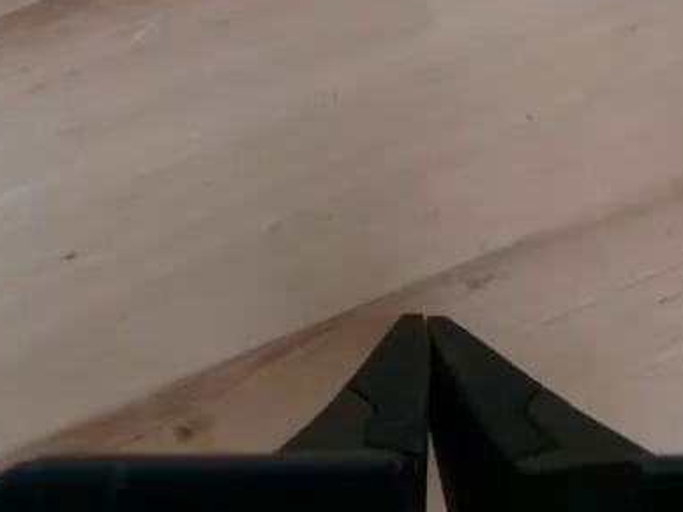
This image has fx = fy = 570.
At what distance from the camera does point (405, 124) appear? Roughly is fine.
roughly 11 cm

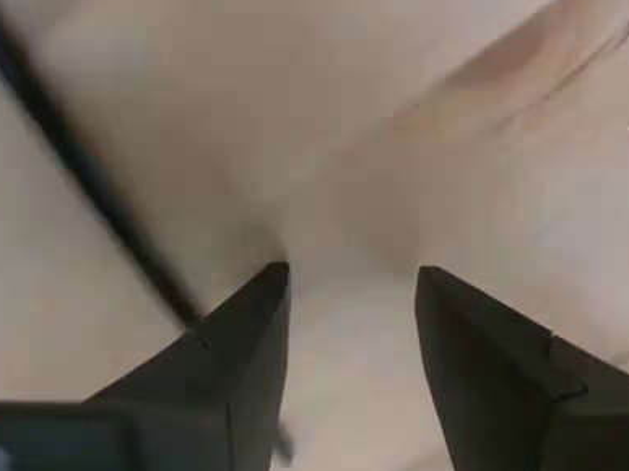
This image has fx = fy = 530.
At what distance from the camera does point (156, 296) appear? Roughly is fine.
roughly 11 cm

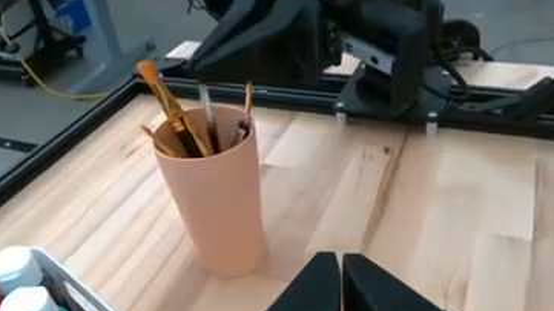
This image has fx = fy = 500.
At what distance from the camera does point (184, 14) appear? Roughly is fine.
roughly 364 cm

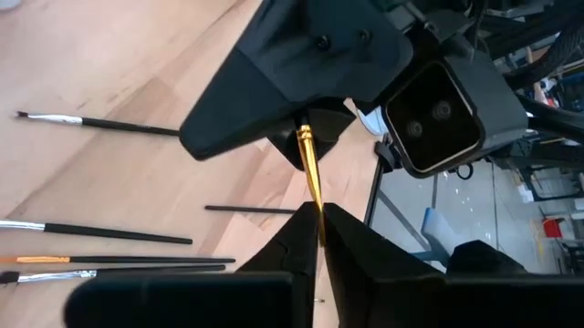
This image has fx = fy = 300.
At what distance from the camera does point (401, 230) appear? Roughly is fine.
roughly 214 cm

